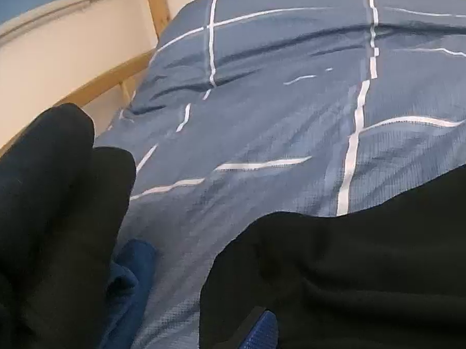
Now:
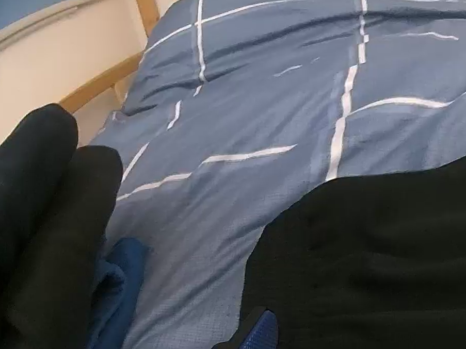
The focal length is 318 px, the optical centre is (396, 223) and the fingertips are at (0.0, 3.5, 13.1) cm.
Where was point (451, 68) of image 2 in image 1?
[461, 86]
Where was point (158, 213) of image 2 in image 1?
[169, 216]
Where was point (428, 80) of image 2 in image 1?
[439, 99]
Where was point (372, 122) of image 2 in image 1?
[385, 140]
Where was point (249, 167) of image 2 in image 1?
[263, 177]
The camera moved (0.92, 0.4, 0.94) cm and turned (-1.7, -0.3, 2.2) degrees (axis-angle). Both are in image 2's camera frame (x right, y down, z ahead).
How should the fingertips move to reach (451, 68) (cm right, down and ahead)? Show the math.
Same point in image 1: (461, 86)
Lens distortion: too large to triangulate
Depth by eye ≈ 30.1 cm
Right of the camera ≈ 5.8 cm
Down from the camera ≈ -16.3 cm
Offset = (right, down, depth) - fingertips = (5.8, -16.3, 30.1) - (0.0, 3.5, 13.1) = (5.8, -19.8, 17.0) cm
Would the fingertips close on that exact spot? no
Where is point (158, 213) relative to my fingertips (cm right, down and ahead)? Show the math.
Same point in image 1: (169, 216)
Lens distortion: too large to triangulate
Depth by eye ≈ 23.7 cm
Right of the camera ≈ -22.3 cm
Down from the camera ≈ -1.0 cm
Offset = (right, down, depth) - fingertips = (-22.3, -1.0, 23.7) - (0.0, 3.5, 13.1) = (-22.3, -4.5, 10.6) cm
Would the fingertips close on that exact spot? no
